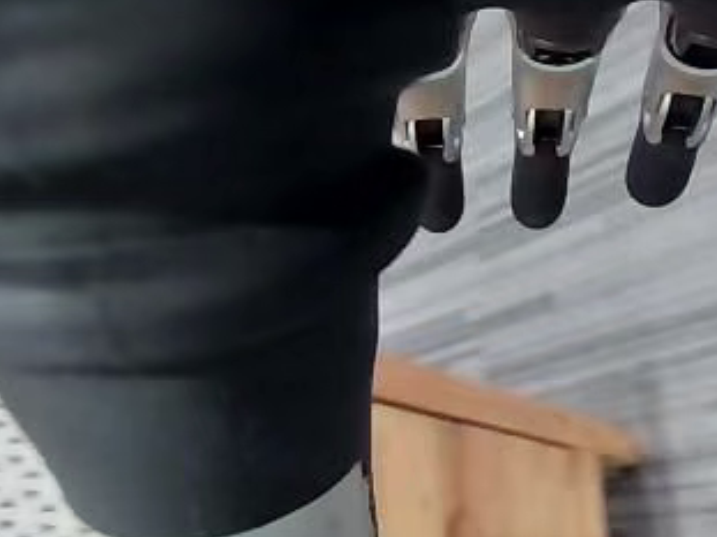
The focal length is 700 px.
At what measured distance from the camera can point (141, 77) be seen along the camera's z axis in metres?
0.051

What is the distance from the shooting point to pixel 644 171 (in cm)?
16.7

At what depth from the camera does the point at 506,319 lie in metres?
0.868

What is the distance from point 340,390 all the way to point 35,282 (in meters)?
0.026

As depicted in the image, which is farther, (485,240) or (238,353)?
(485,240)

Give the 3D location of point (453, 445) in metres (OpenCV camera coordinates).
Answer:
(0.065, 0.122, 0.467)

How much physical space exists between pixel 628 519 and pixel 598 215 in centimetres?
35.1

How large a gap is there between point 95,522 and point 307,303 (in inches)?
1.34

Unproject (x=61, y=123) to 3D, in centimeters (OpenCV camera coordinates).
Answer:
(-2.0, -0.9, 5.3)

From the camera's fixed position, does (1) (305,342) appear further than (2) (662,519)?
No

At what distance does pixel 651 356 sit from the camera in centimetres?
68.3

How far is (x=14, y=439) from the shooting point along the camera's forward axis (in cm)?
32.1

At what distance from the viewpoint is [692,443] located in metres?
0.615

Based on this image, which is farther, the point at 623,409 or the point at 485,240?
the point at 485,240

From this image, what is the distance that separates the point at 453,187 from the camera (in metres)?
0.167

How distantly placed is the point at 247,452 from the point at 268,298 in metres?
0.016

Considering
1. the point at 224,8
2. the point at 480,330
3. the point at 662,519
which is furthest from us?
the point at 480,330

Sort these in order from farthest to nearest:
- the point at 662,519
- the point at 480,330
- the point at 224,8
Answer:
the point at 480,330, the point at 662,519, the point at 224,8

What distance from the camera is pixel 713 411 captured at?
0.609 meters

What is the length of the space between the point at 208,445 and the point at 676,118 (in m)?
0.123

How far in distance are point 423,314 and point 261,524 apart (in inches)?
37.30

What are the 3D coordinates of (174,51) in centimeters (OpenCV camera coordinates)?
(-1.2, -1.4, 5.1)

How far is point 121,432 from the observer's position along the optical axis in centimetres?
6.4
